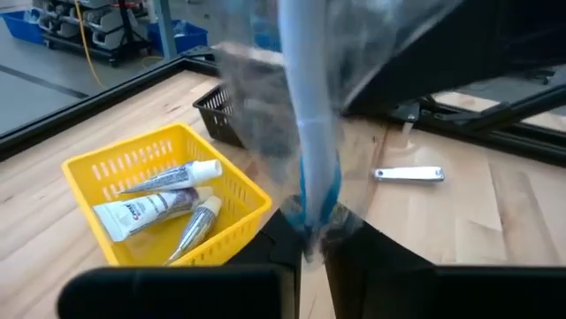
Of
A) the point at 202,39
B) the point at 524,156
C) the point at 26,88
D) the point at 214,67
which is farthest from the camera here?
the point at 202,39

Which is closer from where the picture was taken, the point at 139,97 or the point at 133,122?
the point at 133,122

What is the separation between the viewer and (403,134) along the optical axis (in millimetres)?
418

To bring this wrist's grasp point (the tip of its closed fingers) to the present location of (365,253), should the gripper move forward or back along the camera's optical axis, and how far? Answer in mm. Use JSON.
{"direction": "back", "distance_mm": 46}

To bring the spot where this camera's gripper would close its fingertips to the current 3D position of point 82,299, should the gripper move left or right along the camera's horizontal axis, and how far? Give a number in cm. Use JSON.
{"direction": "left", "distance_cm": 3.6}

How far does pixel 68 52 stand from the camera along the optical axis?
2692 millimetres

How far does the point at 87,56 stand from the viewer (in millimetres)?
2566

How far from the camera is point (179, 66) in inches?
21.07

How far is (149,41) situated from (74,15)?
589 mm

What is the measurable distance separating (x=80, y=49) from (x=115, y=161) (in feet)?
10.111

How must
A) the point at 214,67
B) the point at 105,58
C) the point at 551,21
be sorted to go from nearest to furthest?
the point at 551,21, the point at 214,67, the point at 105,58

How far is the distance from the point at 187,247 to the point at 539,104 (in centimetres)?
43.7

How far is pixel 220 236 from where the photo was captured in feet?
0.636

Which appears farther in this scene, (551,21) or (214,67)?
(214,67)

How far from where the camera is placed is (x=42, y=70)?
2.384 metres

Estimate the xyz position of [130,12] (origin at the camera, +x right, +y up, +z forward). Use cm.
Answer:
(-138.7, 133.5, 253.6)

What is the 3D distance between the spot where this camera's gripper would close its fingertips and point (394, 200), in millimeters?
230

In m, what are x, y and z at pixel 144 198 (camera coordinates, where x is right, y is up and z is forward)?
(-0.117, -0.030, 0.236)

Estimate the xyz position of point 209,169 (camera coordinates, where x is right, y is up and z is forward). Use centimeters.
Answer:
(-6.7, -0.6, 25.1)

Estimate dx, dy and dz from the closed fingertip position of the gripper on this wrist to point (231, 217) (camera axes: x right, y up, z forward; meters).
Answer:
(-0.061, -0.033, 0.160)

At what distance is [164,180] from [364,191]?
0.207 metres

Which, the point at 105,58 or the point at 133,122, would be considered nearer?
the point at 133,122

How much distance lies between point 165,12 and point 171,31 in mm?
156

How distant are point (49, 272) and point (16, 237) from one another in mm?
57

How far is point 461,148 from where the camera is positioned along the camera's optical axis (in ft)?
1.308

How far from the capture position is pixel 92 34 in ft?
8.032

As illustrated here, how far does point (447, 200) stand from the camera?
0.317 metres
